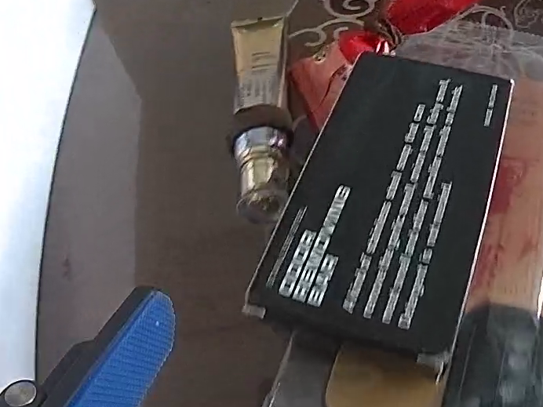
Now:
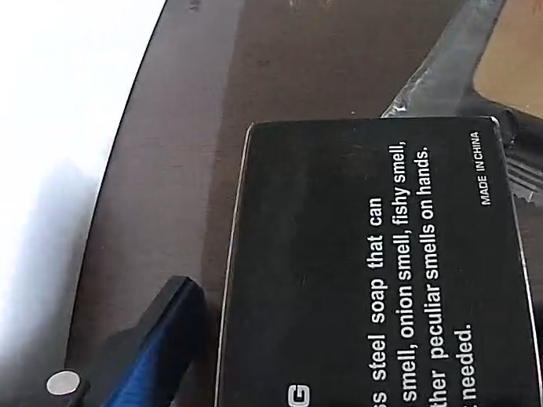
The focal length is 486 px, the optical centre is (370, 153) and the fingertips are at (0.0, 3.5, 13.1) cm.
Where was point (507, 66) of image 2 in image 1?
[359, 385]
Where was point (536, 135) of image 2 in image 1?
out of view
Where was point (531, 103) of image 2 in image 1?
out of view
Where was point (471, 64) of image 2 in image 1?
[322, 384]
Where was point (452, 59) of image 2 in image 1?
[301, 381]
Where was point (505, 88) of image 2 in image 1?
[359, 406]
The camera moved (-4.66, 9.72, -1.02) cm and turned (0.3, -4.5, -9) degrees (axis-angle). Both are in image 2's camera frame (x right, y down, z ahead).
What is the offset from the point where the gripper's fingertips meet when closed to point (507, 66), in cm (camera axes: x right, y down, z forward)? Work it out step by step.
Same point in image 1: (359, 385)
Lens distortion: large, but it mostly cancels out here
Corrected for the turn = (359, 385) rotated by (-0.3, 4.5, 9) degrees = (361, 386)
Parallax in y = 386 - 66 = 320 px
Pixels from centre = 386 - 153 = 233 px
Depth = (focal length × move down - pixels from centre × move ahead) / parallax = (486 × 9.72 - 233 × (-1.02)) / 320 = (4723.92 - (-237.66)) / 320 = 4961.58 / 320 = 15.5 cm
Right of the camera ≈ 4.5 cm
Down from the camera ≈ -2.9 cm
From the fingertips = (right, down, depth) - fingertips = (4.5, -2.9, 15.5) - (0.0, 3.5, 13.1) = (4.5, -6.4, 2.4) cm
Between the fingers? no
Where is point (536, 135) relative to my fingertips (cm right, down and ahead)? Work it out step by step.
Same point in image 1: out of view, so can't triangulate
Estimated depth ≈ 13.9 cm
Right of the camera ≈ 5.0 cm
Down from the camera ≈ -0.5 cm
From the fingertips = (right, down, depth) - fingertips = (5.0, -0.5, 13.9) - (0.0, 3.5, 13.1) = (5.0, -4.0, 0.8) cm
Between the fingers? no
